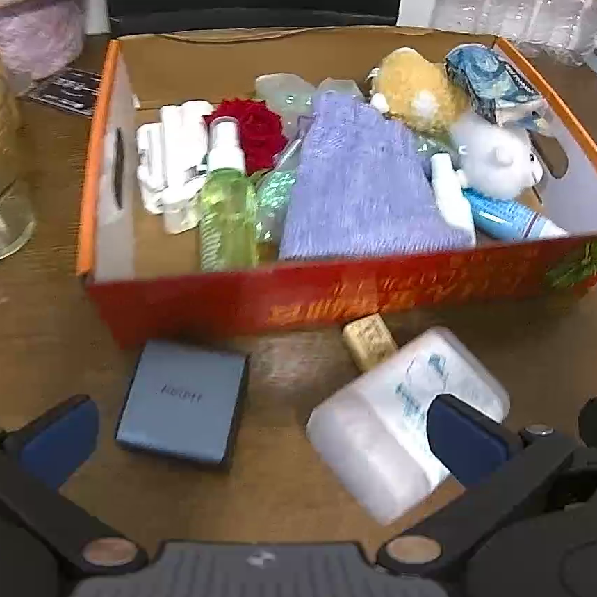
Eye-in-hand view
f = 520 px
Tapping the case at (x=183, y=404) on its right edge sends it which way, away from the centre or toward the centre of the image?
away from the centre
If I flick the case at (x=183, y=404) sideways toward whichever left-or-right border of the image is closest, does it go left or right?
left
